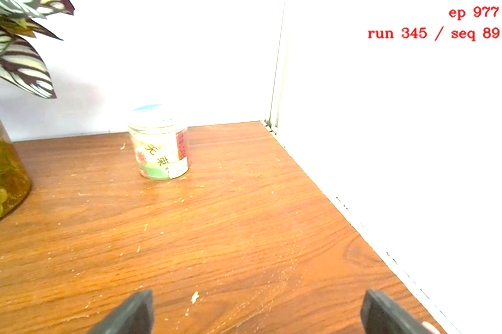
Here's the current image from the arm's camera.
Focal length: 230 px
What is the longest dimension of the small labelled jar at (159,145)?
4.5 in.

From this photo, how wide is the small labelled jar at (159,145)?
3.0 in.

